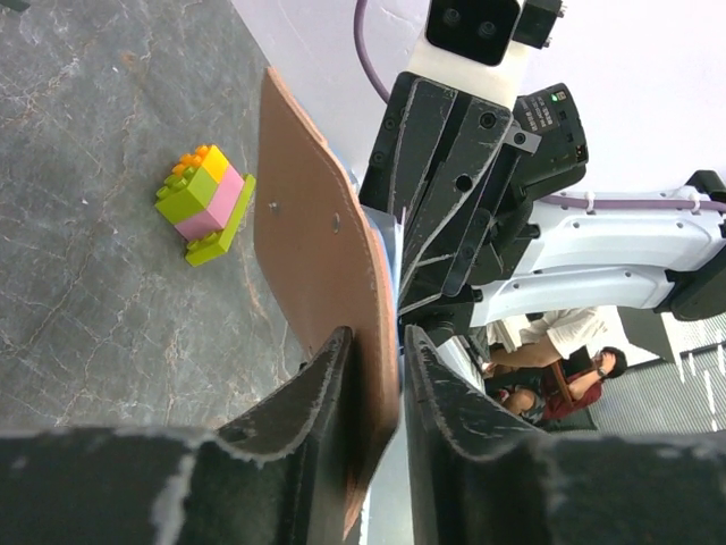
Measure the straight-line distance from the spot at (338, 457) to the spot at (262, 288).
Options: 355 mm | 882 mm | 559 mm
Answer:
355 mm
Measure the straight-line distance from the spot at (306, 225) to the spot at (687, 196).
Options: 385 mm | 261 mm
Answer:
385 mm
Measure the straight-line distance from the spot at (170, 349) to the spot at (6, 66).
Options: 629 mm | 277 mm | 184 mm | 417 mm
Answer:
184 mm
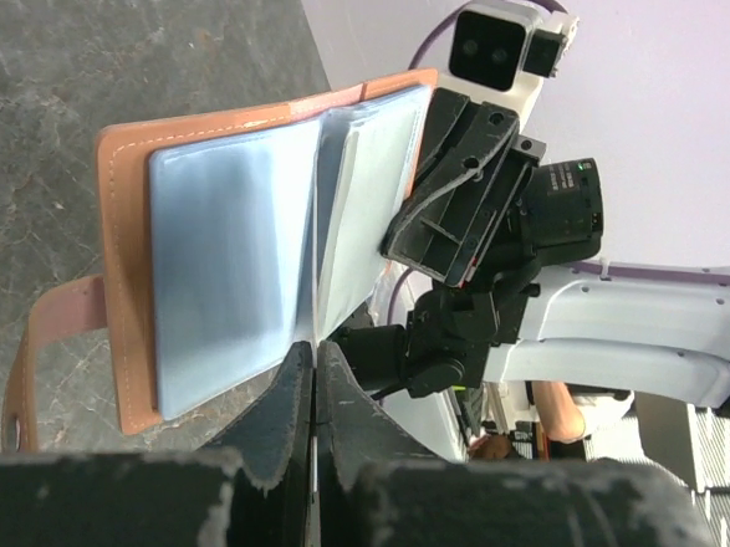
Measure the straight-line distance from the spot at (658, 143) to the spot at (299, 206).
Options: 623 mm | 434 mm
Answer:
623 mm
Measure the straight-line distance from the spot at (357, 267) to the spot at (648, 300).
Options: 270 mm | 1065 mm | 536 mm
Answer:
270 mm
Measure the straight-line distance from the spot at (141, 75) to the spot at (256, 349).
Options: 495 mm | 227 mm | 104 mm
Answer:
227 mm
